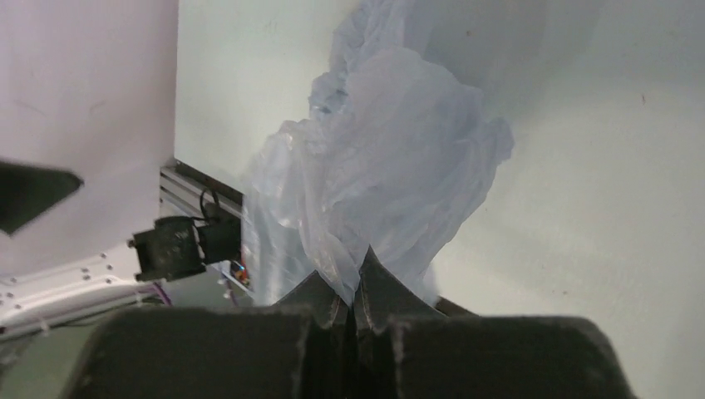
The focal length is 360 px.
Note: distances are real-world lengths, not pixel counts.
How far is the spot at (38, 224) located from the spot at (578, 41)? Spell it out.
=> eighty-four centimetres
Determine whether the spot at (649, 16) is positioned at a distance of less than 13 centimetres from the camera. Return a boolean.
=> false
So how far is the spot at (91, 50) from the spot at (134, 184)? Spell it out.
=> twenty-six centimetres
